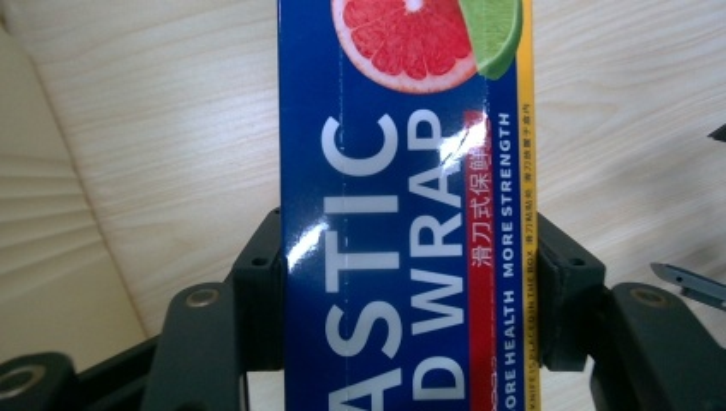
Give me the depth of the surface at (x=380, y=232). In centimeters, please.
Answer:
Its depth is about 7.7 cm.
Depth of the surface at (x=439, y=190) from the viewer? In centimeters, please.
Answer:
Approximately 7.8 cm.
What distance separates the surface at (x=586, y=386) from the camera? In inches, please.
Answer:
Maybe 11.8 in.
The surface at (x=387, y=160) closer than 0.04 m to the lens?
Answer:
No.
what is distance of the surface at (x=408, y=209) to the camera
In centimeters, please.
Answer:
The depth is 7.7 cm.
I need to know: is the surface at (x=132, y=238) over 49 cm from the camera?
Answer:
No.
